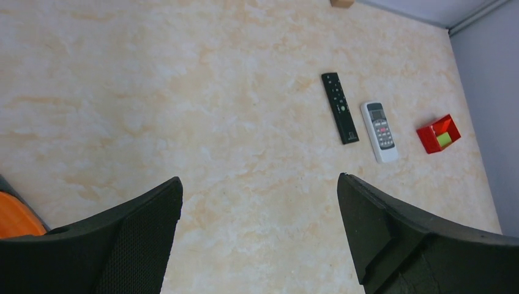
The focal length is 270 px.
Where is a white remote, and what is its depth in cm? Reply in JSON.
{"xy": [375, 120], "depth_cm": 56.1}
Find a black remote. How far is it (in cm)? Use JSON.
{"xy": [330, 78], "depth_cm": 54.3}
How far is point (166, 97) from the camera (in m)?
0.414
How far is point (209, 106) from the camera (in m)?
0.438
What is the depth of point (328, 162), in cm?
50.4
